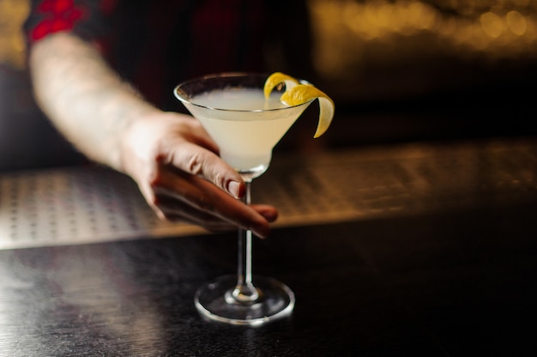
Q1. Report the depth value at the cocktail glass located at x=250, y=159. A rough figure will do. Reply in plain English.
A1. About 28 in.

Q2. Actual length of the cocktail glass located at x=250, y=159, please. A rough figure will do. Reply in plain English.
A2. Estimated 7 in.

